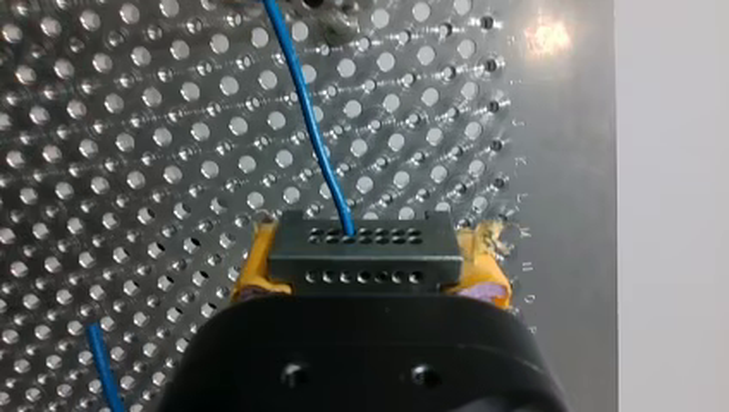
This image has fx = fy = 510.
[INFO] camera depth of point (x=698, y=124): 27.4 cm.
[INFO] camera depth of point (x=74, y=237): 28.8 cm.
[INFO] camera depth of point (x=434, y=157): 27.4 cm.
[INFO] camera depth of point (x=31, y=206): 28.3 cm.
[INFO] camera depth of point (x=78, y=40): 25.7 cm.
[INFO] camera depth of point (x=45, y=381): 31.6 cm.
